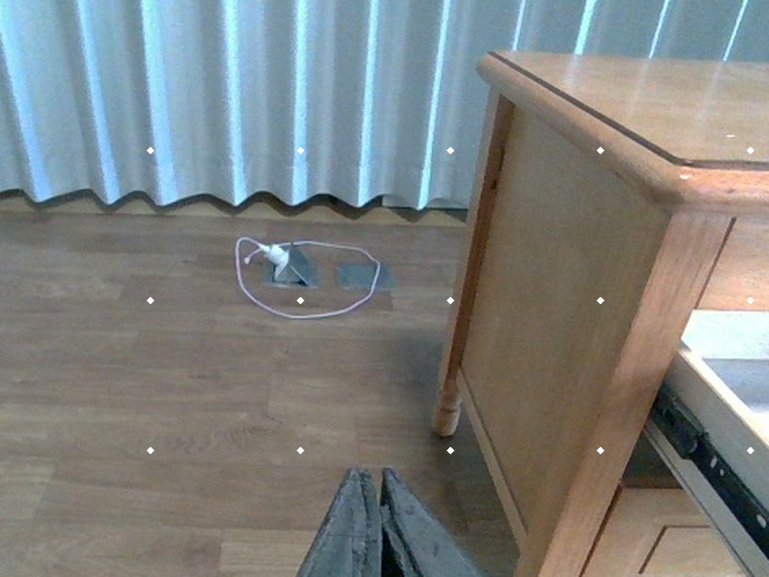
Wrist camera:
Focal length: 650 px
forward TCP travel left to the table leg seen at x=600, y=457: 303 mm
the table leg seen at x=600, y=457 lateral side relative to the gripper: Right
